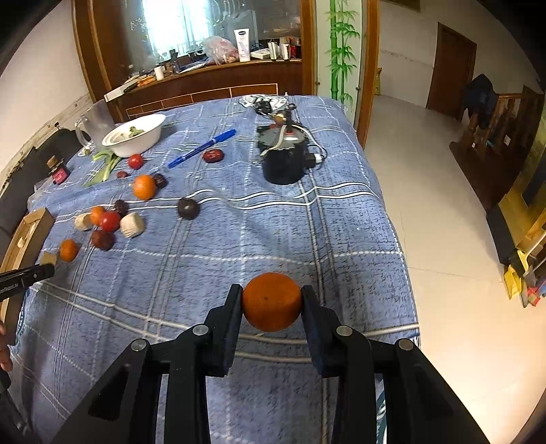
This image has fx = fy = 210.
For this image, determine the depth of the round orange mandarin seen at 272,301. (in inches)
4.0 inches, roughly.

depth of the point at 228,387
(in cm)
About 12.4 centimetres.

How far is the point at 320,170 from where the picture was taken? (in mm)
It's 248 millimetres away.

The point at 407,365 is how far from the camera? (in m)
0.049 metres or so.

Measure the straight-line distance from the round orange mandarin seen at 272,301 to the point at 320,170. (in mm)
Approximately 195 millimetres.

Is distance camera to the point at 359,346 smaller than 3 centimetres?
no

